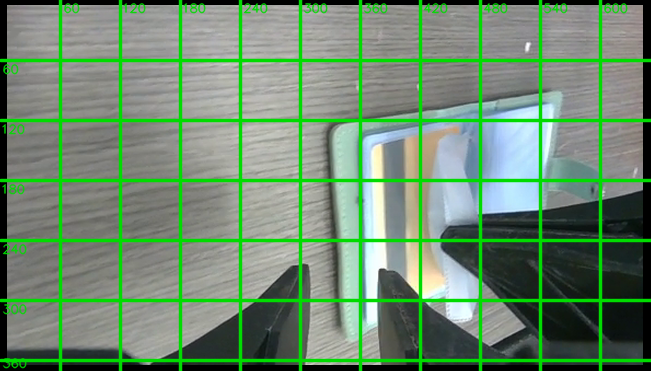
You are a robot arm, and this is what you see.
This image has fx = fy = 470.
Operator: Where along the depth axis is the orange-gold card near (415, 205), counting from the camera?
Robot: about 22.8cm
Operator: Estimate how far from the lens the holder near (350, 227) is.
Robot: about 20.6cm
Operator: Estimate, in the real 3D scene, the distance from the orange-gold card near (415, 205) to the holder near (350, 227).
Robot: about 4.0cm
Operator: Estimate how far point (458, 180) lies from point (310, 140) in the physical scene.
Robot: about 7.0cm
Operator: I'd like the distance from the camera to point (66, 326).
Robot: about 15.8cm
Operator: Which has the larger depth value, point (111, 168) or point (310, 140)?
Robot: point (310, 140)
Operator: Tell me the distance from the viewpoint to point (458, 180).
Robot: about 21.1cm
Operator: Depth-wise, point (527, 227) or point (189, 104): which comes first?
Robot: point (189, 104)
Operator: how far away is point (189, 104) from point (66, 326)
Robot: about 8.5cm
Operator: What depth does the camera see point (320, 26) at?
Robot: about 18.5cm
